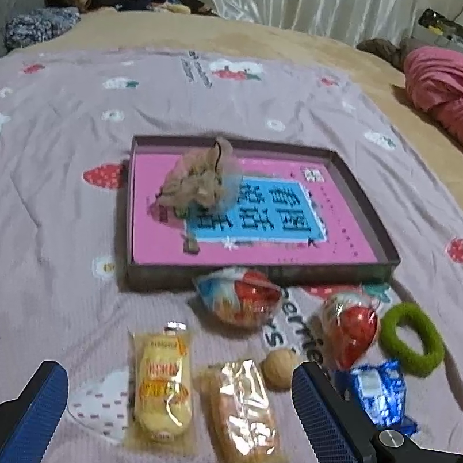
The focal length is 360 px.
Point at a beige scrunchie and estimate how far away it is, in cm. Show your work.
Location: (201, 178)
Edges: (157, 205), (239, 166)
Span in pixels = √((239 − 157)² + (205 − 166)²) = 91 px
True span ≈ 10.1 cm
Depth = focal length × true span / span in pixels = 360 × 10.1 / 91 = 40.0 cm
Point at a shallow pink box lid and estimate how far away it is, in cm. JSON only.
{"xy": [378, 233], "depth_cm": 39.9}
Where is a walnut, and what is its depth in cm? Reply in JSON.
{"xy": [277, 368], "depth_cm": 26.9}
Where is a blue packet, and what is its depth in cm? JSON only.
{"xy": [378, 393], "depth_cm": 24.9}
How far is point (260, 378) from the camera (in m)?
0.259
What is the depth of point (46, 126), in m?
0.505
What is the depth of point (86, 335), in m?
0.293
